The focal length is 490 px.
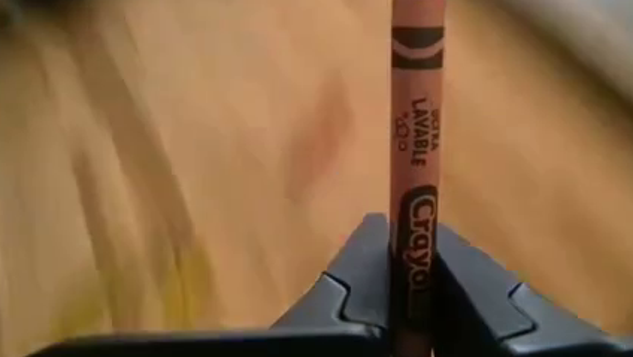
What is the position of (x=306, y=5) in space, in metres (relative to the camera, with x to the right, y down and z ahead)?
(-0.009, -0.171, 0.476)

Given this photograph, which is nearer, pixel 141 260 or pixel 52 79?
pixel 141 260

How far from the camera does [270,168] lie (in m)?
0.41

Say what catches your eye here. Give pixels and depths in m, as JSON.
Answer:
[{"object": "red crayon", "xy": [411, 127], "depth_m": 0.077}]

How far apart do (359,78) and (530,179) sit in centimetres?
16.9

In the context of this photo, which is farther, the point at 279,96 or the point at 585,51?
the point at 279,96

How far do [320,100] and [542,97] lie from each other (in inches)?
7.20

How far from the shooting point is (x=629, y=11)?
1.191ft

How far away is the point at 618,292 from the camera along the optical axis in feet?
0.94

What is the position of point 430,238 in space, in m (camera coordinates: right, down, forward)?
(0.020, 0.010, 0.083)

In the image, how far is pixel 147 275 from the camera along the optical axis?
402 millimetres

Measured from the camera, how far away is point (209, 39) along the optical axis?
1.636ft

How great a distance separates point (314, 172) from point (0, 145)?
0.34 metres

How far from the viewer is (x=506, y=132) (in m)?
0.35

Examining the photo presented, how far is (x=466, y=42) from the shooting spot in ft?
1.31

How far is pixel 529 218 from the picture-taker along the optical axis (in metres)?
0.32

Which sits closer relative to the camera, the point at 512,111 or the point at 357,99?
the point at 512,111

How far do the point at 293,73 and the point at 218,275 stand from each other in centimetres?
18.8
